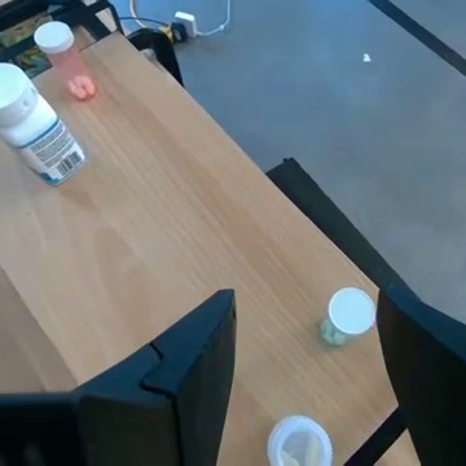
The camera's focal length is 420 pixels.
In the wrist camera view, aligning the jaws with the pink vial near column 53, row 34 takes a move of 18 cm left and 9 cm up.
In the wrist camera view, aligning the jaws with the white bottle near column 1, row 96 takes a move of 18 cm left and 4 cm up.
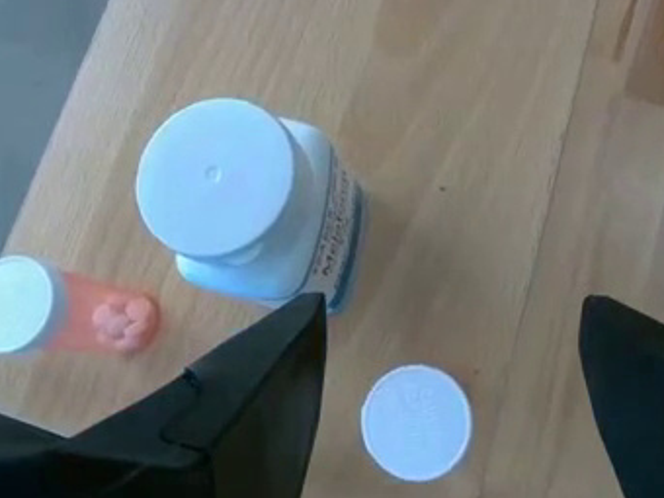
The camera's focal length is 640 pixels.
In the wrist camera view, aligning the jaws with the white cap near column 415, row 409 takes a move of 1 cm left and 4 cm down.
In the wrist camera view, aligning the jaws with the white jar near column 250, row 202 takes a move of 5 cm left and 1 cm up.
